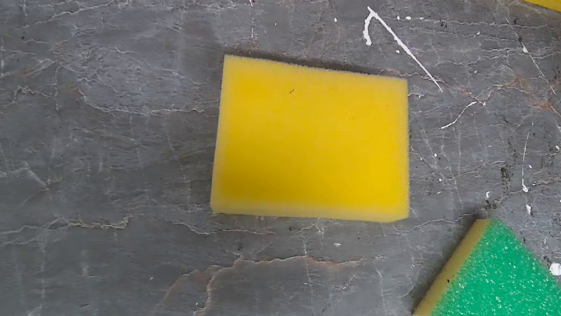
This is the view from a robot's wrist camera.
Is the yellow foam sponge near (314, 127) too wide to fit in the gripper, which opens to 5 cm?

Yes

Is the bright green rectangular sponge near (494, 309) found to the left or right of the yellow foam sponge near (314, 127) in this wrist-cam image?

Right

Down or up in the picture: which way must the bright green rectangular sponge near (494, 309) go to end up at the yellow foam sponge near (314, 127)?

Up

